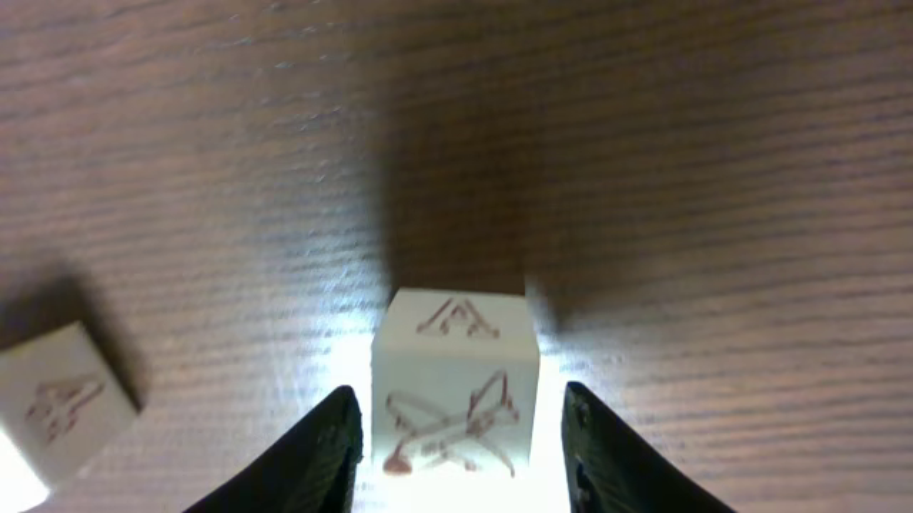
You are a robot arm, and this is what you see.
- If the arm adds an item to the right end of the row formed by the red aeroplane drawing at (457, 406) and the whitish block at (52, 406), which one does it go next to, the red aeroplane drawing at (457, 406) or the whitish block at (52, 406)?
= the red aeroplane drawing
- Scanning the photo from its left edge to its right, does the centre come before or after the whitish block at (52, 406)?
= after
